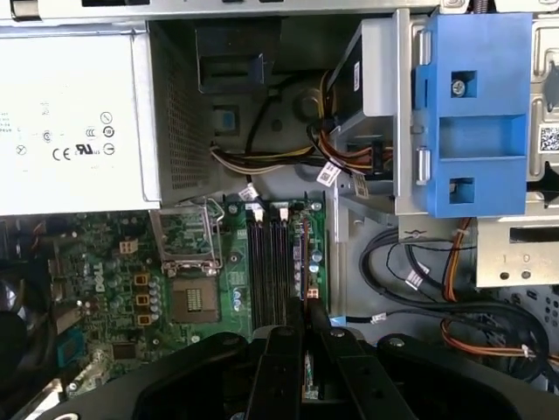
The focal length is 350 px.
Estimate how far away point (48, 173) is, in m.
0.15
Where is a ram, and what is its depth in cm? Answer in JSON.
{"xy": [304, 262], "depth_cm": 29.7}
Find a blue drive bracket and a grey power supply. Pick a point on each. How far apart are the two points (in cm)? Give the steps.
Blue drive bracket: pixel (472, 115), depth ≈ 14.1 cm
Grey power supply: pixel (71, 115), depth ≈ 15.1 cm
Difference across the image ≈ 17.2 cm
Depth difference = 15.1 − 14.1 = 1.0 cm
Total distance = √(difference across the image² + depth difference²) = √(17.2² + 1.0²) = 17.2 cm
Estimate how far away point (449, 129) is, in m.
0.15
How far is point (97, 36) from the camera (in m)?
0.15
